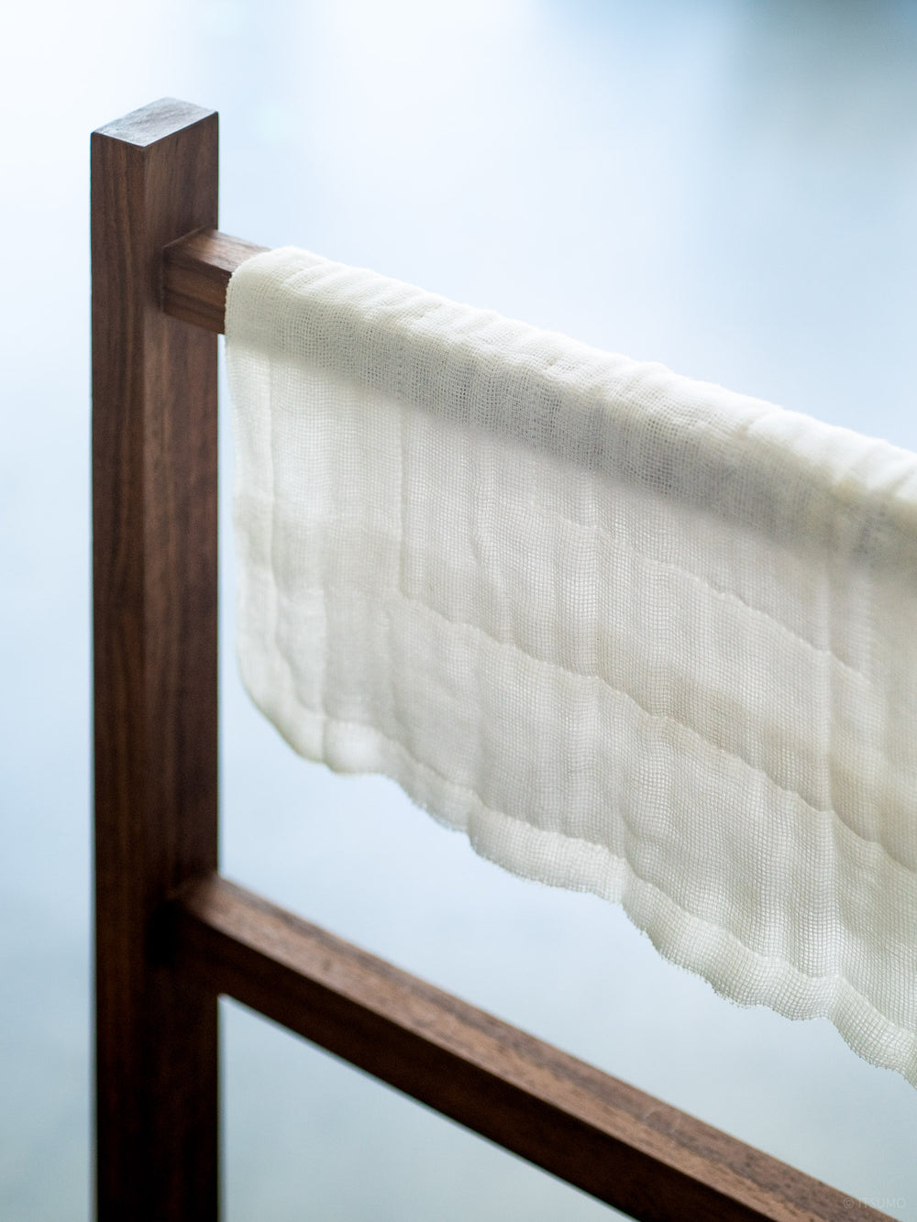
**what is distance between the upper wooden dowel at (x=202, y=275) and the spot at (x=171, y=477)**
Roughly 2.2 inches.

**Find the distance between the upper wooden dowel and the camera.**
Its depth is about 21.0 inches.

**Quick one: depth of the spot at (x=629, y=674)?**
20.1 inches or so.

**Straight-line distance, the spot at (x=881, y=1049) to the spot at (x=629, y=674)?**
3.9 inches or so.

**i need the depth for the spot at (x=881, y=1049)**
It's about 19.9 inches away.

